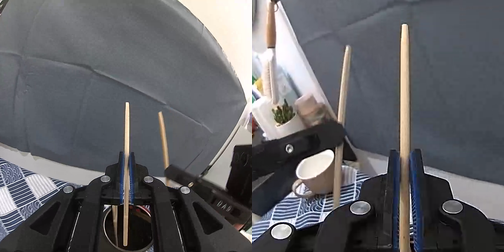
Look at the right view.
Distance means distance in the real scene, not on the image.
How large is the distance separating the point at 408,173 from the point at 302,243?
65 mm

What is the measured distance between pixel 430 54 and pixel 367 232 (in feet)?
0.923

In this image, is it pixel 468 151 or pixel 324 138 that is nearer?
pixel 324 138

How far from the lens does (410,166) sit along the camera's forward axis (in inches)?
4.58

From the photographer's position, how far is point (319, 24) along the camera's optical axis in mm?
462

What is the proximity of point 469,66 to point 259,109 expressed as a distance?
0.566 meters

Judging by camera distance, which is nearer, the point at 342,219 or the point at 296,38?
the point at 342,219

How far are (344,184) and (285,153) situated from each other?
440 millimetres

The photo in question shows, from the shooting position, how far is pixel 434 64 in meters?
0.322

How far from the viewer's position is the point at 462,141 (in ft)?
1.241

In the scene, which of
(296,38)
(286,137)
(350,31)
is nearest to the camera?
(286,137)

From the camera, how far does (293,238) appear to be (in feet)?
0.223

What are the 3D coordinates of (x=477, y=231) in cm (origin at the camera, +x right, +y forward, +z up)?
(2.9, 6.8, -3.3)

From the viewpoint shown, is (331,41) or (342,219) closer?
(342,219)

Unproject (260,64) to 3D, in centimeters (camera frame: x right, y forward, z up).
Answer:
(-40.0, 77.8, 19.7)

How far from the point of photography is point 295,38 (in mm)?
587

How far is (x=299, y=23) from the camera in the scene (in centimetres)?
51.8

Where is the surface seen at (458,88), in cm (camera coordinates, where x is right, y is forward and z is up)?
(10.5, 31.8, 4.8)

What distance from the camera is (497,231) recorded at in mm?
73

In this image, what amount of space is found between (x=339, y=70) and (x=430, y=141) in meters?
0.233

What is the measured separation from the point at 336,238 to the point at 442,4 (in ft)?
0.874

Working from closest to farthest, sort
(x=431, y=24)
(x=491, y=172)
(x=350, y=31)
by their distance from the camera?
(x=431, y=24) < (x=491, y=172) < (x=350, y=31)

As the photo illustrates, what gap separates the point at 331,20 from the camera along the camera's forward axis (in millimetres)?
426
